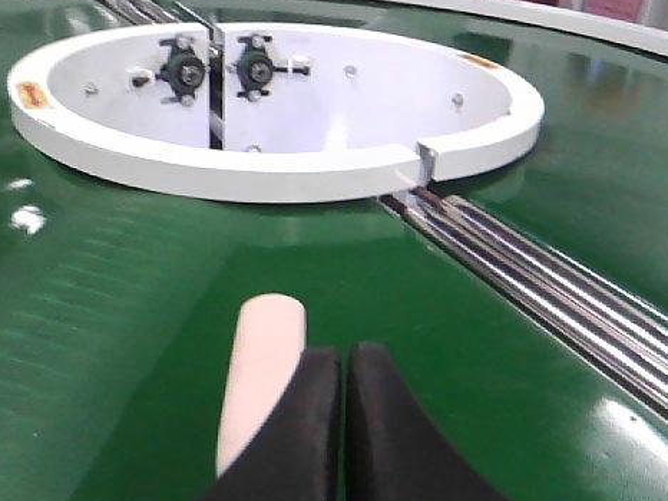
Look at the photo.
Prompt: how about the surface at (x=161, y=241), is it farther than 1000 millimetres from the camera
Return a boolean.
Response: False

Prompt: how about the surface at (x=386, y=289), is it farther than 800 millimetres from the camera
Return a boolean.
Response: False

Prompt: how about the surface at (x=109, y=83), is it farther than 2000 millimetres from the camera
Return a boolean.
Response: False

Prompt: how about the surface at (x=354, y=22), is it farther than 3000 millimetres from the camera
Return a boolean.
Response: False

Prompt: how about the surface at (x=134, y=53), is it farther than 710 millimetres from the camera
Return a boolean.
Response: True

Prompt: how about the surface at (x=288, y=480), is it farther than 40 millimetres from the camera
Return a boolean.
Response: True

